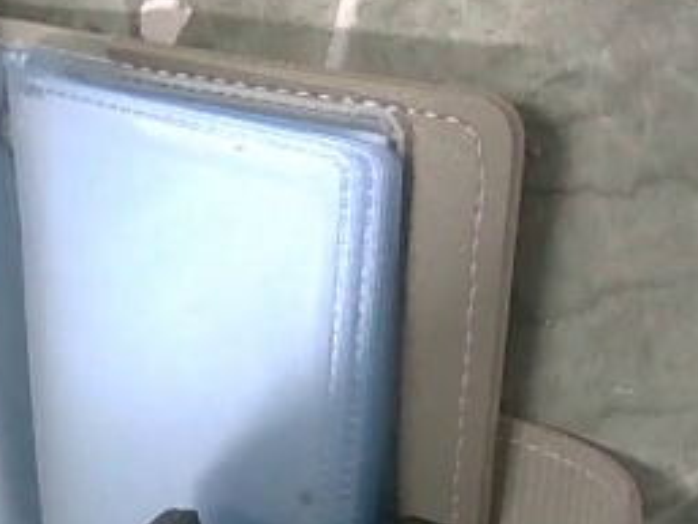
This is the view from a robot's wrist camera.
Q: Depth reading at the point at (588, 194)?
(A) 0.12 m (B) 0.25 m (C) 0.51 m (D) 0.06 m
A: (A)
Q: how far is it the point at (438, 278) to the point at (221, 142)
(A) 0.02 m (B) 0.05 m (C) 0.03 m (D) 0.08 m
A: (C)
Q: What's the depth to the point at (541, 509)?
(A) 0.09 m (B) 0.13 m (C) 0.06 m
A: (B)
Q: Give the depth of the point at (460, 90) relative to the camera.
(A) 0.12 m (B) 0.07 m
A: (A)
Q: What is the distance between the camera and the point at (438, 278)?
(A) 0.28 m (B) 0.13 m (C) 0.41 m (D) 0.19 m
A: (B)
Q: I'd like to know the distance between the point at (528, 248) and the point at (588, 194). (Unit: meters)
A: 0.01 m
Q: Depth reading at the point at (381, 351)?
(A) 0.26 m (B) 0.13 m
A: (B)
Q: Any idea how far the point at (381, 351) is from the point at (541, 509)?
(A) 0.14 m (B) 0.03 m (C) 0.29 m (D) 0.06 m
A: (B)
